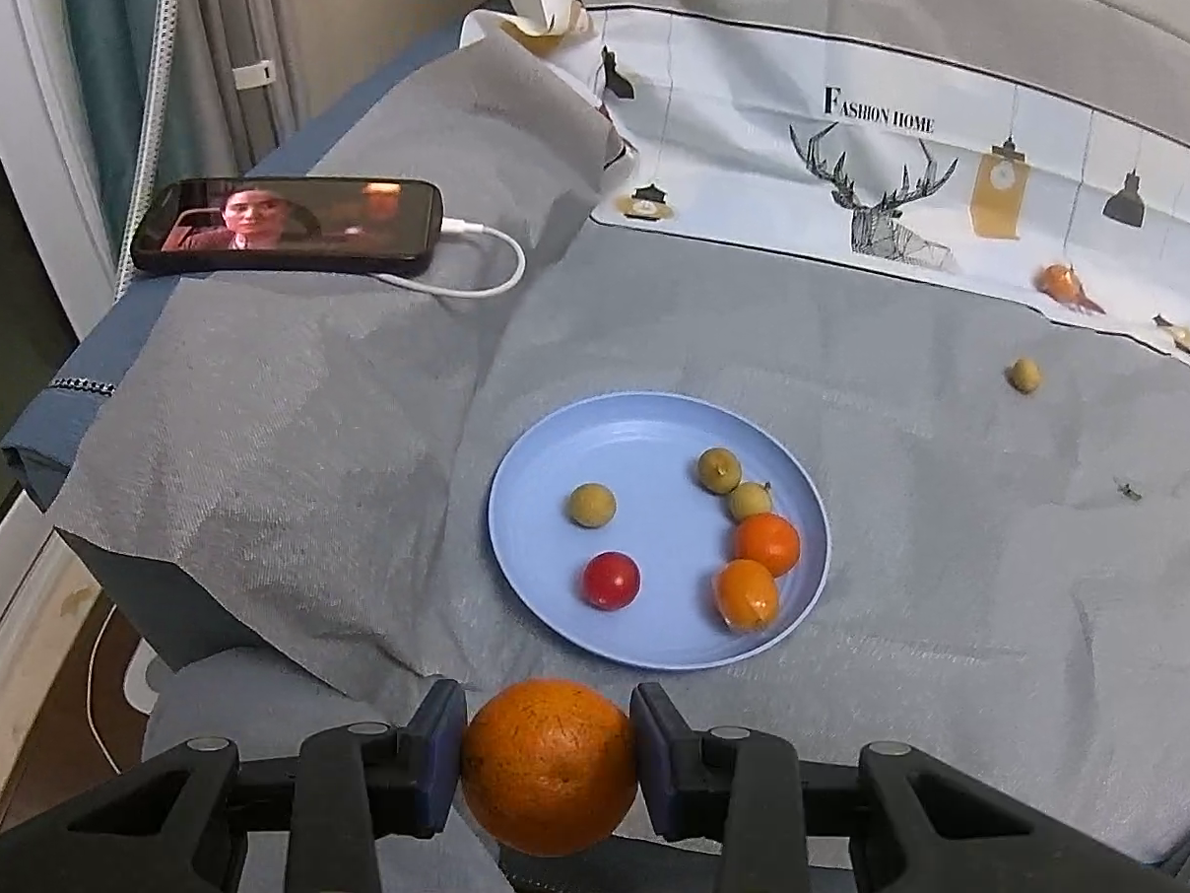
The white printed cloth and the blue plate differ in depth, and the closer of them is the blue plate.
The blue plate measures 198mm across.
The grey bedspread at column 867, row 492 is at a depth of 452mm.
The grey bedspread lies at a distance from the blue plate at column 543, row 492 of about 214mm.
